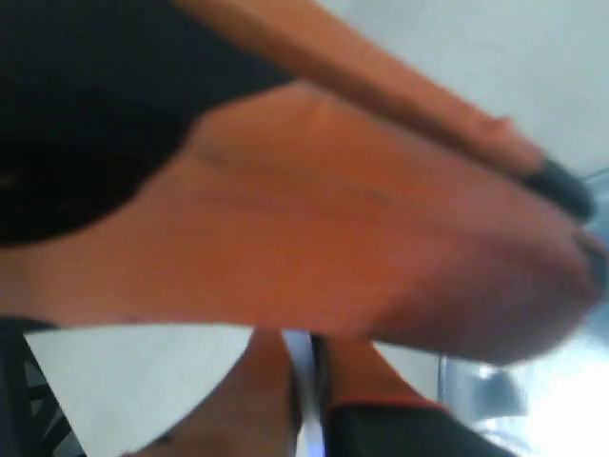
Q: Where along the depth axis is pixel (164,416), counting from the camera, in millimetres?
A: 348 millimeters
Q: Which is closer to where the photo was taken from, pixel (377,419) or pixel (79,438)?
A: pixel (377,419)
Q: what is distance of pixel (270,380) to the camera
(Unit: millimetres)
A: 79 millimeters
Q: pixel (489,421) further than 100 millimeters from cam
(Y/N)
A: Y
